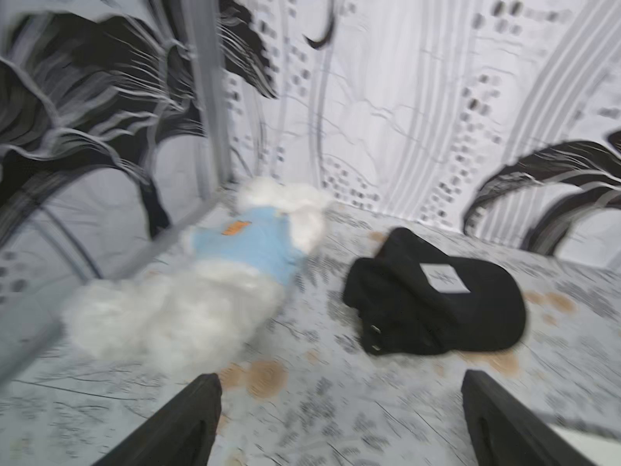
Question: Quick one: depth of the surface at <524, 249>?
Answer: 480 mm

Question: What distance is the surface at <292, 418> from the camera at?
Answer: 243 mm

Question: Would the surface at <243, 396> be farther from the viewpoint than the surface at <516, 319>?
Answer: no

Question: Please verify whether the lens is less than 1000 mm from the surface at <192, 171>.
Answer: yes

Question: The surface at <488, 99> or the surface at <493, 213>: which one is farther away from the camera?
Answer: the surface at <493, 213>

Question: If you measured straight from the surface at <243, 396> to the surface at <516, 319> with a ruler, what would you get?
Answer: 332 mm

